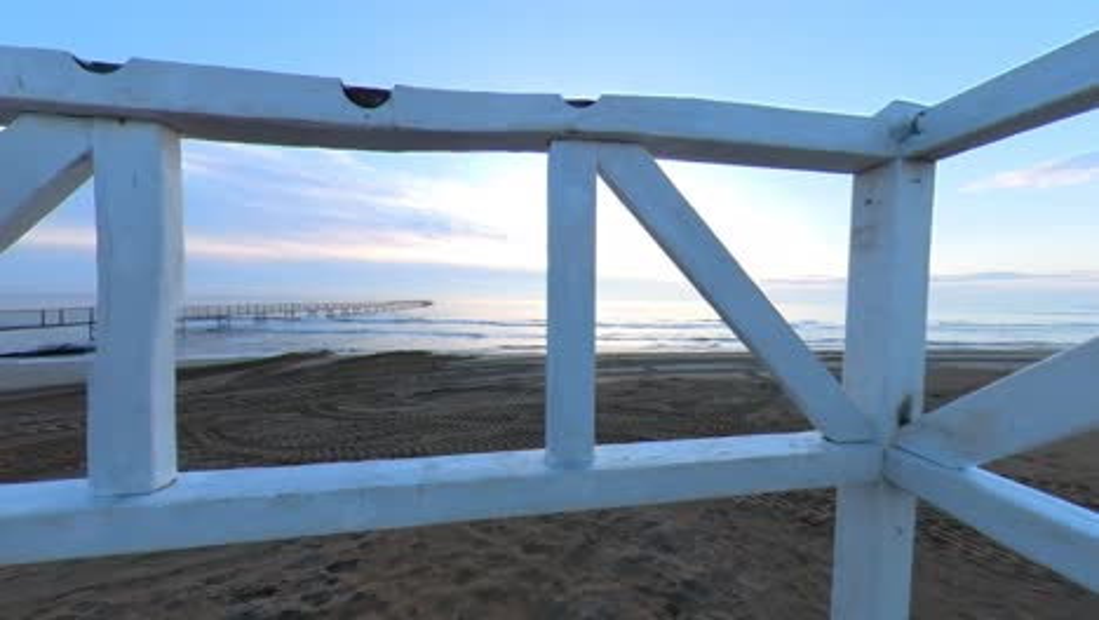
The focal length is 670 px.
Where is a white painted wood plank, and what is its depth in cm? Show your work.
Position in the image: (135, 308)
Edges: (130, 492), (139, 125)
Apparent size = sqrt((139 - 130)^2 + (492 - 125)^2) = 367 px
Real size ≈ 49.0 cm
Distance from the camera = focal length * real size / apparent size = 670 * 49.0 / 367 = 89.5 cm
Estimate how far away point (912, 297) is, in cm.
114.7
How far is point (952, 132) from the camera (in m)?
1.050
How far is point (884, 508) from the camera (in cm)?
118.8
